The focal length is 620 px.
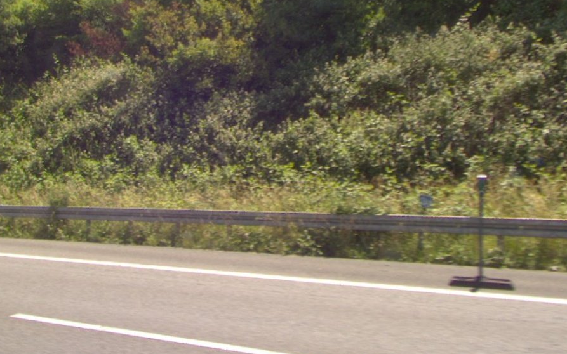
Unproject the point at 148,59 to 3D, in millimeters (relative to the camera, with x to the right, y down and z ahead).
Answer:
(-4891, -4093, 22178)

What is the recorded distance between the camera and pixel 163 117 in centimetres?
2082

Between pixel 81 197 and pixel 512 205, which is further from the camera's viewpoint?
pixel 81 197

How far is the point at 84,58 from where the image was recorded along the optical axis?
25531 millimetres

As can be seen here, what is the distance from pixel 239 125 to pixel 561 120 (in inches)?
321

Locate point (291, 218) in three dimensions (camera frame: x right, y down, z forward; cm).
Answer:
(12, 81, 1299)

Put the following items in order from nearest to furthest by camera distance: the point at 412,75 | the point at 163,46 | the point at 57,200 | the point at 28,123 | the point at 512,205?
the point at 512,205 < the point at 57,200 < the point at 412,75 < the point at 163,46 < the point at 28,123

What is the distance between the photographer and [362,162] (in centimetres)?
1645

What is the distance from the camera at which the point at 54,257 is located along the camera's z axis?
450 inches

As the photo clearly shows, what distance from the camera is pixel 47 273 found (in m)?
9.44

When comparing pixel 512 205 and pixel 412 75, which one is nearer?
pixel 512 205

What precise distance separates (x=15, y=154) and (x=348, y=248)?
535 inches

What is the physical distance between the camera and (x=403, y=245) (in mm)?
12458

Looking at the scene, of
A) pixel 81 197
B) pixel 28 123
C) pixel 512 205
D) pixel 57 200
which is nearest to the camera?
pixel 512 205

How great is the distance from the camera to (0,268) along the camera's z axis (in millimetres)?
9937

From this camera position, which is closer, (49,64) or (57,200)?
(57,200)

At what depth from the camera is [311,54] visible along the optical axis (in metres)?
21.9

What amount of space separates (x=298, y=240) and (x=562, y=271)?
448cm

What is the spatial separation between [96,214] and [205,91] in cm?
698

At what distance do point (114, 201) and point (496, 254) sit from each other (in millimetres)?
8528

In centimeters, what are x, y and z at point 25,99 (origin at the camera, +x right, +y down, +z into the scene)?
(-1088, -318, 2490)

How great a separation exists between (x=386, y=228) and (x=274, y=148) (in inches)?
248

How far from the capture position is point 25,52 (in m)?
30.2
